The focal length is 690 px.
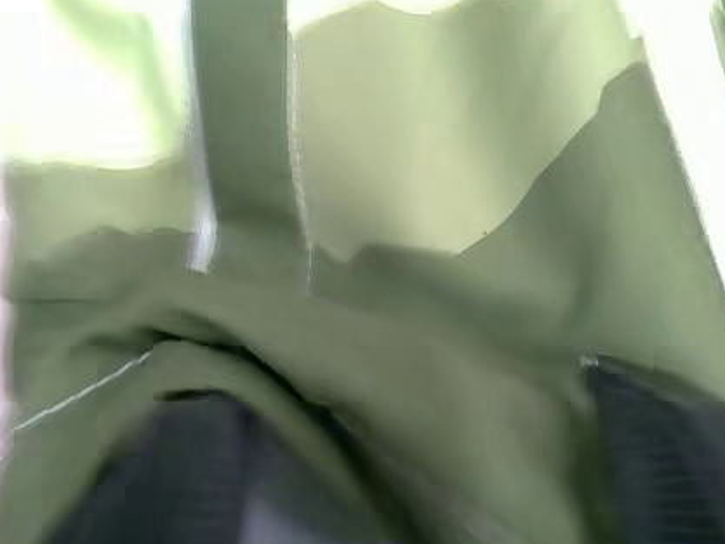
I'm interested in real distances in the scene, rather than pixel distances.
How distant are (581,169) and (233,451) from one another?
0.239 ft

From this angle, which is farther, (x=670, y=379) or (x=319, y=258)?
(x=319, y=258)

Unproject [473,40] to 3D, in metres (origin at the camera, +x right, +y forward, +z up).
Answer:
(0.020, 0.126, 0.041)

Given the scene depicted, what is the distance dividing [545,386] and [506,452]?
0.014m

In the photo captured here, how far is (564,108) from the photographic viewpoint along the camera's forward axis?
4.71 inches

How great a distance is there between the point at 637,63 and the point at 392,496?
90 mm

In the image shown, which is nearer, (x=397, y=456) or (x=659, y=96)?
(x=397, y=456)

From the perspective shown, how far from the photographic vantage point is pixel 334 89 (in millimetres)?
123

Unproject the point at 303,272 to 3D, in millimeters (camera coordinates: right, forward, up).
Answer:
(-10, 117, 0)

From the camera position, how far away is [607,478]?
0.294 feet

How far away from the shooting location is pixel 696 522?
68 mm

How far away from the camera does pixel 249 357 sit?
96 millimetres

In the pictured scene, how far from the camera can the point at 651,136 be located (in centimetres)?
12.0

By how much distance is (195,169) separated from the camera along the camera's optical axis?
12.2 cm

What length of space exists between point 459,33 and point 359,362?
0.067 m

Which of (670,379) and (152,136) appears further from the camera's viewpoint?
(152,136)

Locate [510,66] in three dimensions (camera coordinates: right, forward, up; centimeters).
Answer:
(2.6, 12.5, 3.6)

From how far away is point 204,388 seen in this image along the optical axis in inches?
3.59

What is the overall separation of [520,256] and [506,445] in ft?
0.114

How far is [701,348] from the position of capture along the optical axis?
0.104 m

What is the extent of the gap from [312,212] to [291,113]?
1.7cm
